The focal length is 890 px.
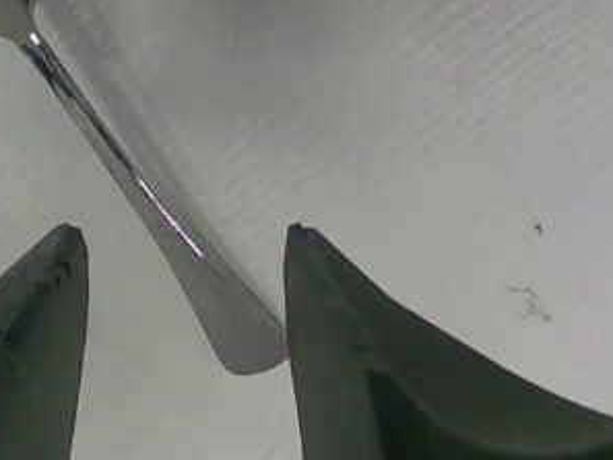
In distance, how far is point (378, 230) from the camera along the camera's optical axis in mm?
211

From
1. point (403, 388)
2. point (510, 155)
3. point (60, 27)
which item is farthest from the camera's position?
point (510, 155)

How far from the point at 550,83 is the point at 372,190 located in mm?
44

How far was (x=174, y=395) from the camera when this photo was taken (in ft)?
0.791

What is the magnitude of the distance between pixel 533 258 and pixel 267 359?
71mm

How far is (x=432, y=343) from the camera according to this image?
0.323 ft

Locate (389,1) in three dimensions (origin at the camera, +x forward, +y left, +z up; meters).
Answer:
(0.173, -0.016, 0.045)

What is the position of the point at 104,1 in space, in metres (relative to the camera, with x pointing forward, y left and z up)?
(0.165, 0.039, 0.044)

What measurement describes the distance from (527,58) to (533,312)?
0.075m

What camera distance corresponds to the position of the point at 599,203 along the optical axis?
214 mm

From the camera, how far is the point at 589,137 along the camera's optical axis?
20.1 cm

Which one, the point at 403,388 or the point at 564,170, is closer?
the point at 403,388

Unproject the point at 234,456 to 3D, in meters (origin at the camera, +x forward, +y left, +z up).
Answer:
(0.262, 0.022, -0.064)

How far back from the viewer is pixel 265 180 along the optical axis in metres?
0.198

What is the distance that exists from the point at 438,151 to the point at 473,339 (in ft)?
0.204

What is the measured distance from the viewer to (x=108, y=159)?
187 mm

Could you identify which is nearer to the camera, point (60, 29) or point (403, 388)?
point (403, 388)

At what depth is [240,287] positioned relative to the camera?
21.8 centimetres

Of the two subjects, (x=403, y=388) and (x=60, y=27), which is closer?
(x=403, y=388)

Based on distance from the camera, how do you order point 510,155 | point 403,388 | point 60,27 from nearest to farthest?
1. point 403,388
2. point 60,27
3. point 510,155

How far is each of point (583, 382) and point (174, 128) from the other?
0.138 meters

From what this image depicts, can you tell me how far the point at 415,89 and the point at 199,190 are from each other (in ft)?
0.170

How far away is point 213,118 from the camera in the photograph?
0.608ft
